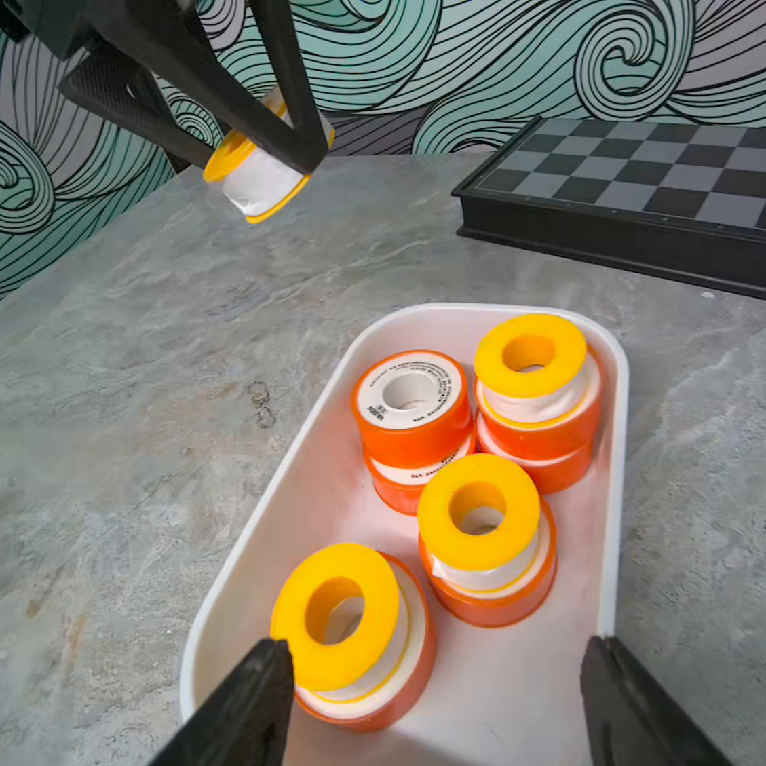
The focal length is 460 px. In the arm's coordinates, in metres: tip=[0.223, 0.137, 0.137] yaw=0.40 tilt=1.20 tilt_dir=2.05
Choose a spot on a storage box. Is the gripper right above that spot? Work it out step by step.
Storage box: at (507, 677)
Going straight down, the gripper lands at: (489, 753)
Gap right in the image ≈ 0.009 m
Gap up in the image ≈ 0.027 m
Image right, in the arm's axes = (cos(yaw), sin(yaw)) = (cos(0.40), sin(0.40)) = (0.921, 0.389)
Image up, in the arm's axes = (-sin(yaw), cos(yaw)) = (-0.389, 0.921)
Move = gap right · image right + gap up · image up = 0.009 · (0.921, 0.389) + 0.027 · (-0.389, 0.921) = (-0.002, 0.028) m
Goal = tip + move = (0.223, 0.137) + (-0.002, 0.028) = (0.221, 0.165) m
Length of the move = √((-0.002)² + 0.028²) = 0.028 m
Lined up (within 0.02 m)? 0.028 ≥ 0.02, so no
